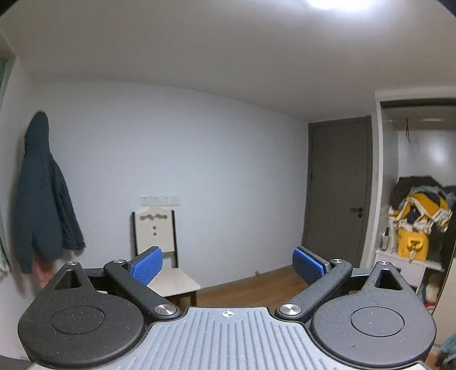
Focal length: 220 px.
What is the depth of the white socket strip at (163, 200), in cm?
190.7
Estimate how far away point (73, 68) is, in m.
1.116
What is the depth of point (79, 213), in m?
1.415
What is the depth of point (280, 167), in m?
2.477
